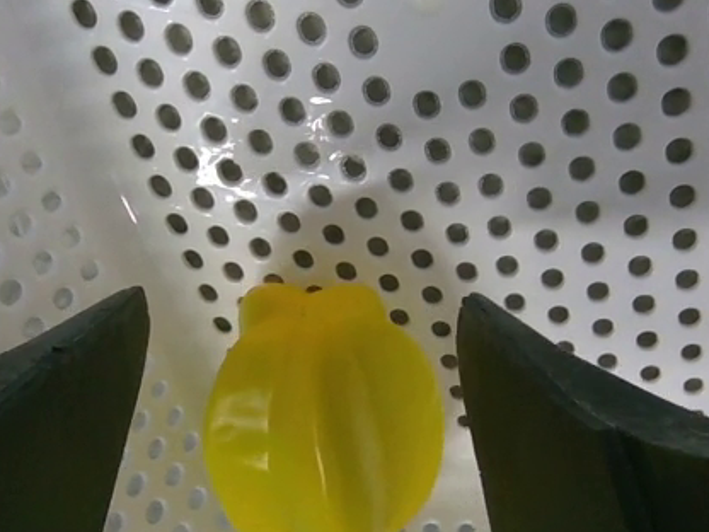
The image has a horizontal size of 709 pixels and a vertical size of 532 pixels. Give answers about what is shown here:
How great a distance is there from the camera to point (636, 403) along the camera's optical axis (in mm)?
88

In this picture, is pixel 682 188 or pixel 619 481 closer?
pixel 619 481

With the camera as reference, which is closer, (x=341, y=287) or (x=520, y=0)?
(x=520, y=0)

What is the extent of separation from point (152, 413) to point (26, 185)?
0.08m

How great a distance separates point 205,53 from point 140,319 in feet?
0.21

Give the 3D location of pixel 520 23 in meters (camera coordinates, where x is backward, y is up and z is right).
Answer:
(-0.144, 0.053, 0.036)

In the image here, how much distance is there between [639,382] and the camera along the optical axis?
0.19 meters

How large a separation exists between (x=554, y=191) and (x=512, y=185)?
0.034ft

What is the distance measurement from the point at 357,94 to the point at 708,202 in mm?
87

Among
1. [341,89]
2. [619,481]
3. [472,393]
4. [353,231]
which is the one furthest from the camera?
[353,231]

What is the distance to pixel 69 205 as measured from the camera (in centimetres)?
17.1

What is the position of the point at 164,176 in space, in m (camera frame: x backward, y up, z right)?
(-0.177, 0.024, -0.051)

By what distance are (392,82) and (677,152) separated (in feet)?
0.22

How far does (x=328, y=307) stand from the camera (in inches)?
6.83

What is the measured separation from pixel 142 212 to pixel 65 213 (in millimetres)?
21

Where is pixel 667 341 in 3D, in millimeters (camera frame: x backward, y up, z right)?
(-184, -20, 84)

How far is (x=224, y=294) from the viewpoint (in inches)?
7.73

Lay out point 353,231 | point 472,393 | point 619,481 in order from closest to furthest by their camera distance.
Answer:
point 619,481
point 472,393
point 353,231

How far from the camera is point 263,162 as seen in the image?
0.560ft

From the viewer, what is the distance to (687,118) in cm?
15.1

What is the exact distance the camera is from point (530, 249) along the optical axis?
0.17m

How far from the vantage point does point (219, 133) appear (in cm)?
17.0

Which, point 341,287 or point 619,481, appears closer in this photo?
point 619,481
